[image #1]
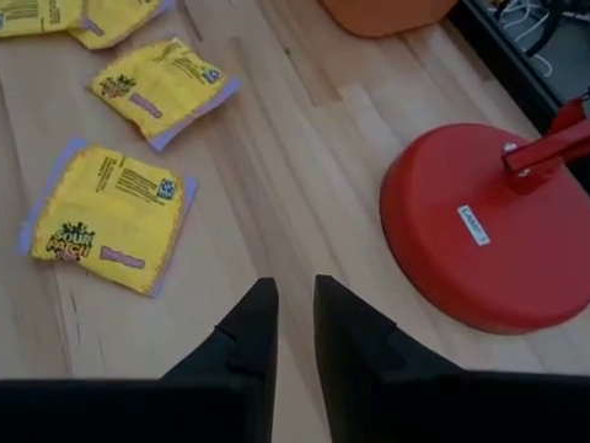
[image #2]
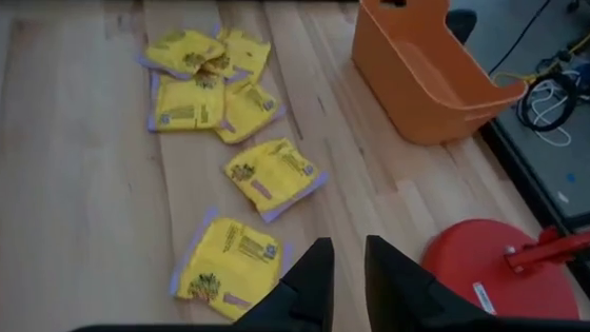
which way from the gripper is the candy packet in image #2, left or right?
left
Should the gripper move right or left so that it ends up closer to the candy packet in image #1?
left
